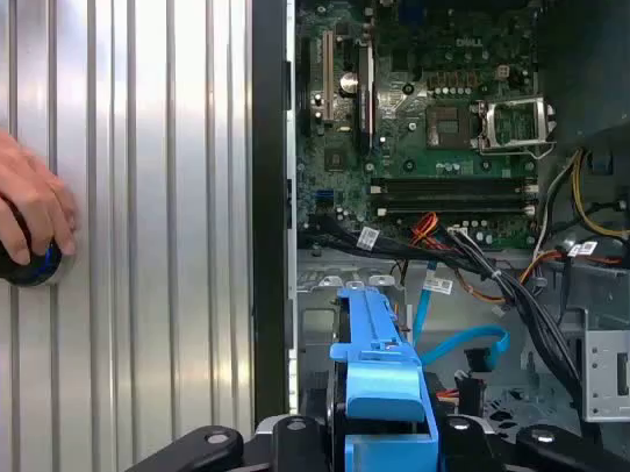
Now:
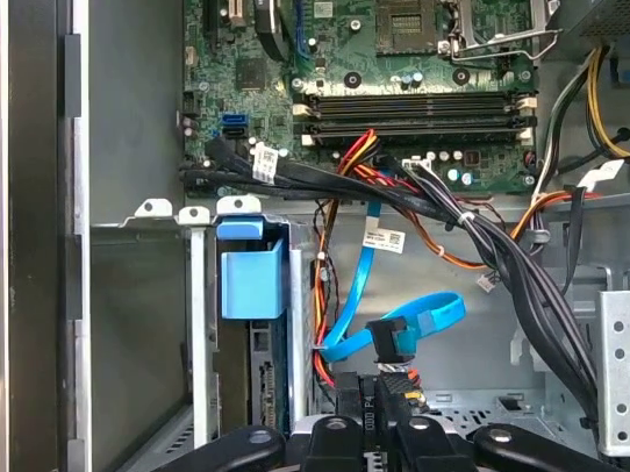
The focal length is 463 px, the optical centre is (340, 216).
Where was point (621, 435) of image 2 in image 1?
[594, 410]
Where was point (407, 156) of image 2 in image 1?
[450, 225]
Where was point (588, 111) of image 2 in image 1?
[572, 193]
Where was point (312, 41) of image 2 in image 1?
[382, 138]
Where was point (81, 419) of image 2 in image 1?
[292, 406]
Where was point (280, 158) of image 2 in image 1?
[378, 235]
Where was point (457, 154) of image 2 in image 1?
[483, 222]
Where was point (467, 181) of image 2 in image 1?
[489, 240]
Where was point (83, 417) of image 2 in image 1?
[292, 406]
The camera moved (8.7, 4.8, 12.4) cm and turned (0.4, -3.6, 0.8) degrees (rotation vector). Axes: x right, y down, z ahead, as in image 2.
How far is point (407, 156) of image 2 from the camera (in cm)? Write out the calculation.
Same point in image 1: (450, 225)
Lens distortion: small
Corrected for the turn = (450, 225) rotated by (-0.4, 3.6, -0.8) degrees = (481, 227)
Disparity in x = 481 - 407 = 74 px
Pixels from centre = 481 - 340 = 141 px
Depth = (focal length * move right - pixels from centre * move ahead) / disparity = (463 * 8.7 - 141 * 12.4) / 74 = (4028.1 - 1748.4) / 74 = 2279.7 / 74 = 30.8 cm
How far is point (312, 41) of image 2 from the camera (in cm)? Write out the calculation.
Same point in image 1: (382, 138)
Lens distortion: small
Corrected for the turn = (382, 138) rotated by (-0.4, 3.6, -0.8) degrees = (410, 140)
Disparity in y = 140 - 41 = 99 px
Pixels from centre = 140 - 216 = -76 px
Depth = (focal length * move down - pixels from centre * move ahead) / disparity = (463 * 4.8 - (-76) * 12.4) / 99 = (2222.4 - (-942.4)) / 99 = 3164.8 / 99 = 32.0 cm
